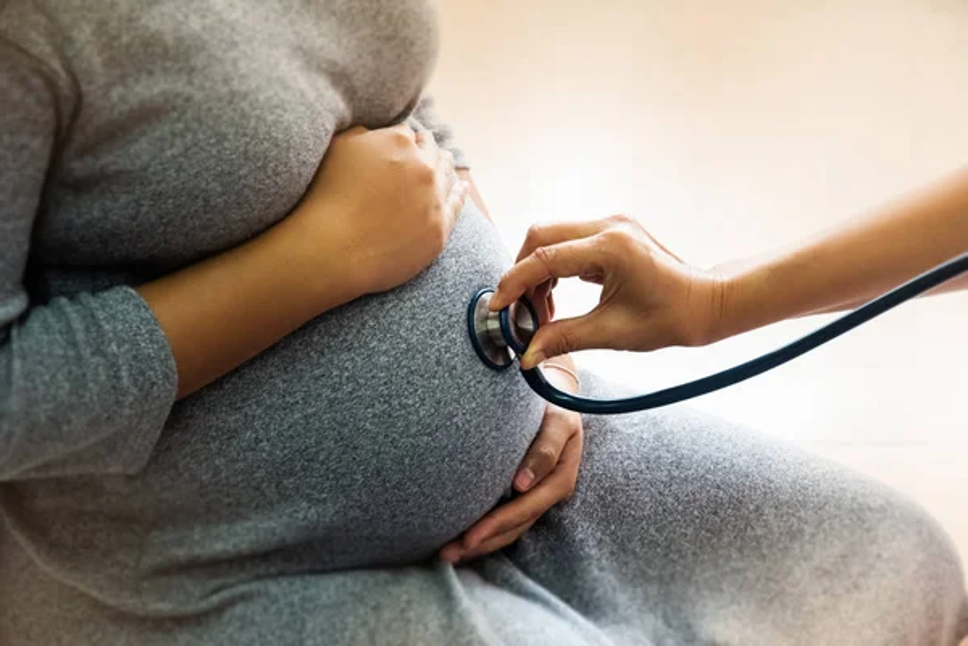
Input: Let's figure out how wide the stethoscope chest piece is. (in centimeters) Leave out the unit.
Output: 4.4
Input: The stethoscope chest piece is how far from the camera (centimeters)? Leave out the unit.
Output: 71.3
